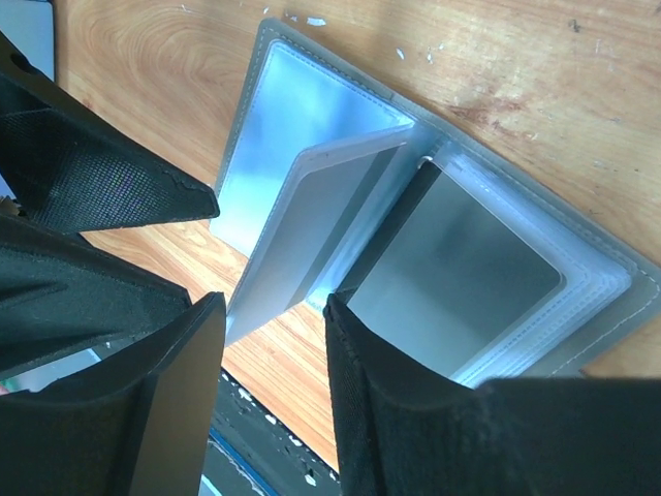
### Camera-to-spot at (525,206) range?
1) 0.216 m
2) 0.137 m
2)

### Give the range difference of the spot at (281,324) relative to the spot at (174,197).
1) 0.076 m
2) 0.044 m
1)

### the depth at the spot at (139,73)?
1) 0.242 m
2) 0.141 m
1)

### I want to know how far the spot at (383,259) is from the camera.
1) 0.168 m
2) 0.491 m
3) 0.287 m
4) 0.098 m
1)

### How far is the spot at (398,330) from me, looking through this camera?
1) 0.058 m
2) 0.174 m
3) 0.300 m
4) 0.100 m
2)

### How long would a straight line from the spot at (465,361) to the spot at (525,206) be?
1) 0.027 m
2) 0.083 m
3) 0.057 m
4) 0.039 m
3)

### Estimate how far from the lens the spot at (465,361) is.
1) 0.159 m
2) 0.091 m
3) 0.052 m
1)

